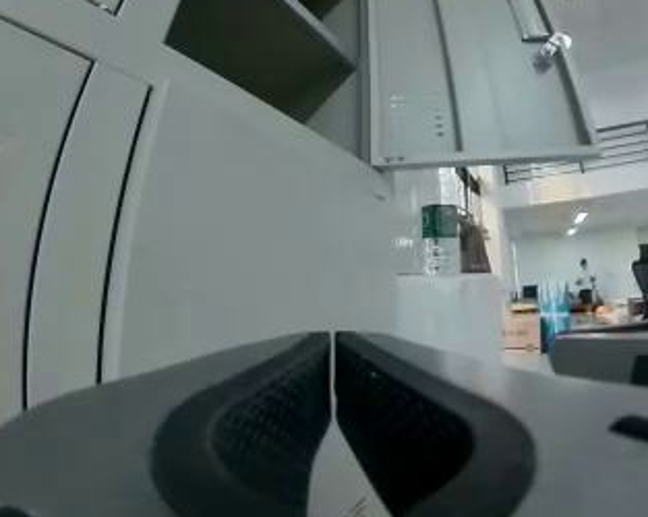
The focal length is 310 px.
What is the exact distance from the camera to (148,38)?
0.125 meters

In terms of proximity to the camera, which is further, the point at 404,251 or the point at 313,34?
the point at 404,251

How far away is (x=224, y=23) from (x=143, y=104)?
0.298 m

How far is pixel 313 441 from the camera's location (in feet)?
0.360

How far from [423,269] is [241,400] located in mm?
466

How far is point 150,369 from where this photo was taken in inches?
5.09

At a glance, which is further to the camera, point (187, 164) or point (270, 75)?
point (270, 75)

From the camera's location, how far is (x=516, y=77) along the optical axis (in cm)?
29.3

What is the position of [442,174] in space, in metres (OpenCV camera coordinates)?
(0.209, -0.141, 0.514)

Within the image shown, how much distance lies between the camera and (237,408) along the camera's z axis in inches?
2.82

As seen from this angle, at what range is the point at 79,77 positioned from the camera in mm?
103

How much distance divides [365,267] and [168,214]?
0.643 ft

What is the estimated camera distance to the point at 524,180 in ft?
16.704

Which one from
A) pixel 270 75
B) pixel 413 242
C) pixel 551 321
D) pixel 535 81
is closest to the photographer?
pixel 535 81

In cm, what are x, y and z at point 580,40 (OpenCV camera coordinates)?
(408.1, -311.8, 321.3)

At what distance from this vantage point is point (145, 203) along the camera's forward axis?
12.4 centimetres

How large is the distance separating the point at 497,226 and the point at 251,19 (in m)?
5.439

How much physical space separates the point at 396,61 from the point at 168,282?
14.50 inches

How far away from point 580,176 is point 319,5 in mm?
6075

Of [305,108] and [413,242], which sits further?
[413,242]

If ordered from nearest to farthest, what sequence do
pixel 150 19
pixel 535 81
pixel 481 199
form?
pixel 150 19 < pixel 535 81 < pixel 481 199

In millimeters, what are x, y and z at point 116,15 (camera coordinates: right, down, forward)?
(-109, -117, 109)

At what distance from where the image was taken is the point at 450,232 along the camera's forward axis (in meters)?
0.495
